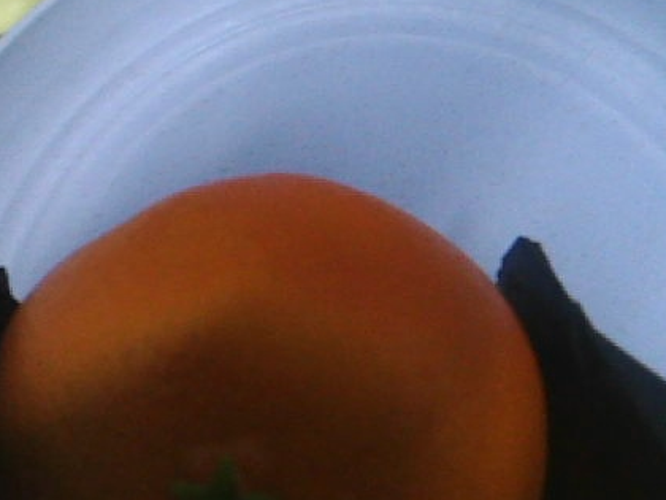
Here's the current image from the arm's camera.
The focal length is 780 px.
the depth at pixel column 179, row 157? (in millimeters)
186 millimeters
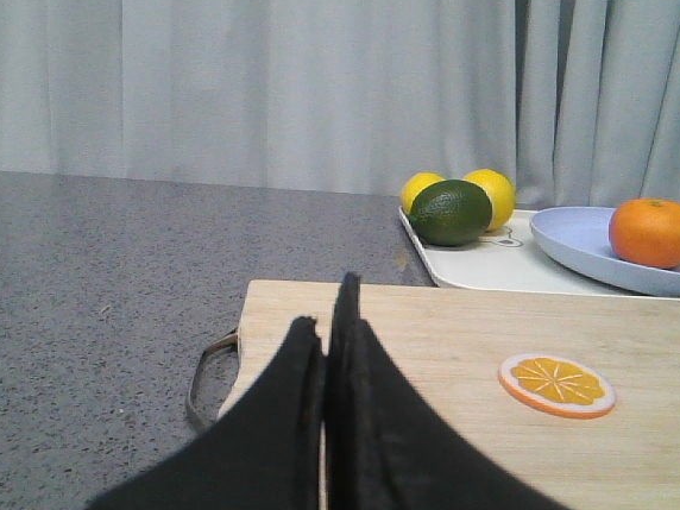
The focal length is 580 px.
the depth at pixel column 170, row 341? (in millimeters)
359 millimeters
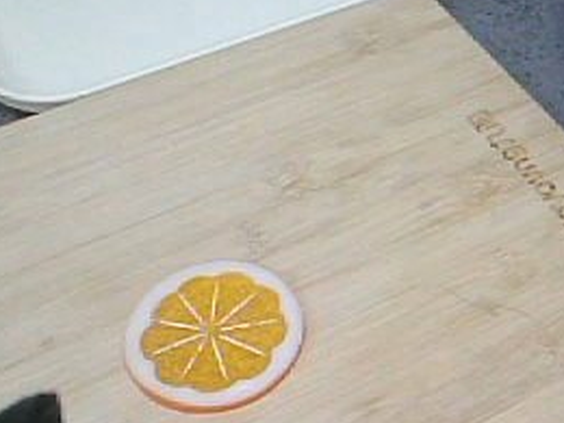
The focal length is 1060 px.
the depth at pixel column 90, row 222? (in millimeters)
392 millimeters
